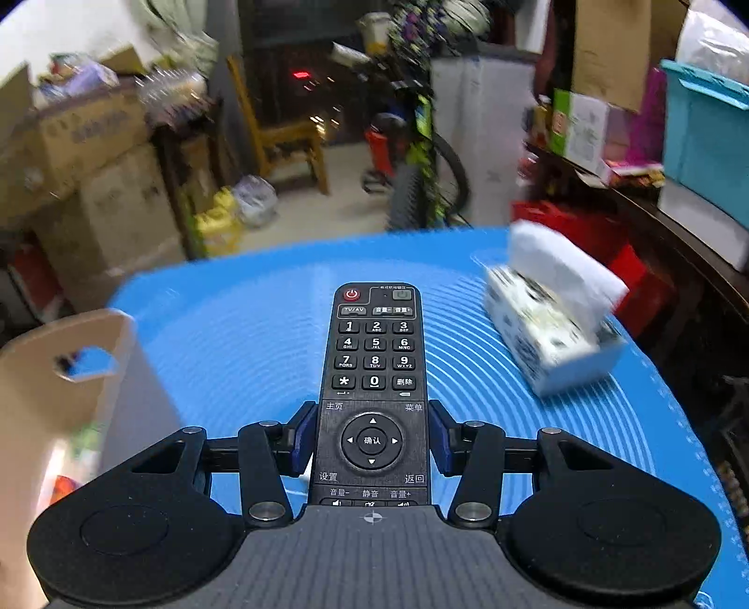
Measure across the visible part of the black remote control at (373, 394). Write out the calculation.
True span ≈ 3.8 cm
Opposite edges: (320, 394), (426, 395)
Span in pixels = √((426 − 320)² + (395 − 394)²) = 106 px
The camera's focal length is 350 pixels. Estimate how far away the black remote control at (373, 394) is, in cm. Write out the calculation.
Depth = focal length × true span / span in pixels = 350 × 3.8 / 106 = 12.5 cm
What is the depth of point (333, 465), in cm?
11.0
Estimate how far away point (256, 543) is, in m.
0.048
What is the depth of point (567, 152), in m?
0.809
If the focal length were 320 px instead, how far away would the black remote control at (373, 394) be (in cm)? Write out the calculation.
Depth = focal length × true span / span in pixels = 320 × 3.8 / 106 = 11.5 cm
